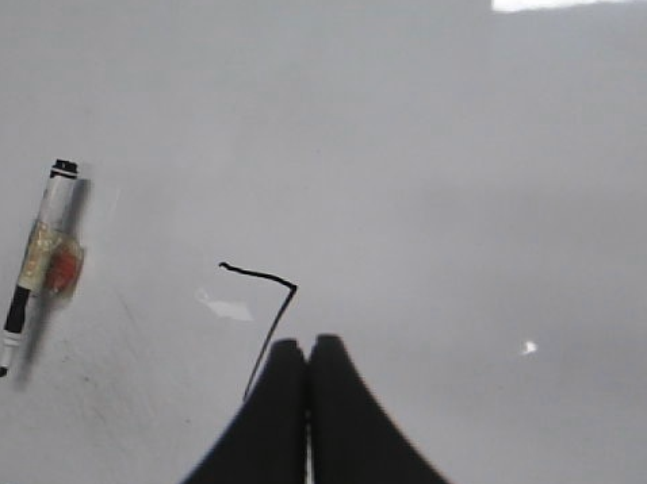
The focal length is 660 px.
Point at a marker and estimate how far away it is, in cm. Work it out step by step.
Location: (46, 235)
Endpoints: (2, 376), (70, 162)
Size in pixels = √((70 − 2)² + (376 − 162)²) = 225 px
True size ≈ 13.6 cm
Distance = focal length × true size ÷ size in pixels = 660 × 13.6 ÷ 225 = 39.9 cm
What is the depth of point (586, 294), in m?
0.296
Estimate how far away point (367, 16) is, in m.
0.361
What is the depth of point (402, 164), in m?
0.341
